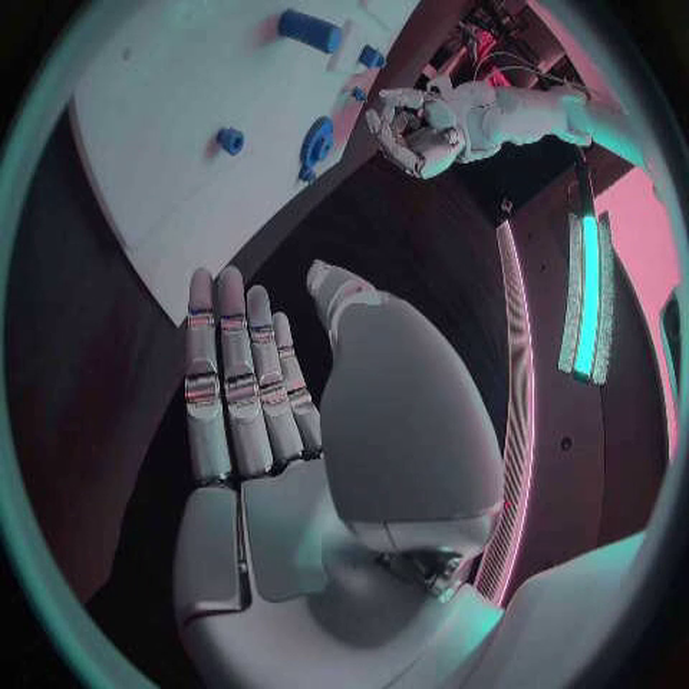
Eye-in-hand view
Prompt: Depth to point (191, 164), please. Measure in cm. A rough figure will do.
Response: roughly 8 cm

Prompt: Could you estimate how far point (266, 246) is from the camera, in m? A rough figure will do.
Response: roughly 0.30 m

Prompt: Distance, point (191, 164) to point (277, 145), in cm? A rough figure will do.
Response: roughly 11 cm

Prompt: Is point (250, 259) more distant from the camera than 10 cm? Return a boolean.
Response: true

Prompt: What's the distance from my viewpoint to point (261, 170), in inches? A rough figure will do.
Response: roughly 6 in

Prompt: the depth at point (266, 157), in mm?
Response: roughly 151 mm

